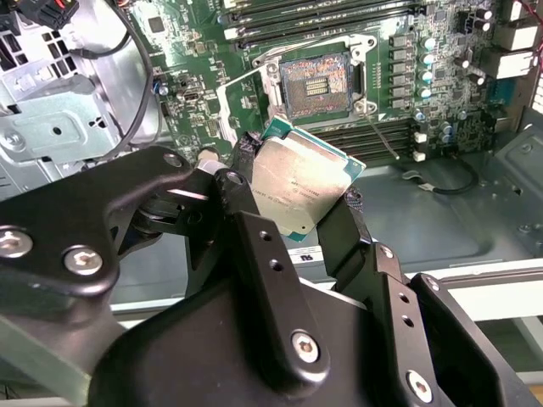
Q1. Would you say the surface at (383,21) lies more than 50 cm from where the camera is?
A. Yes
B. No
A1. B

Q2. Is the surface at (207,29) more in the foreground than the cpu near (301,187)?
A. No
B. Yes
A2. A

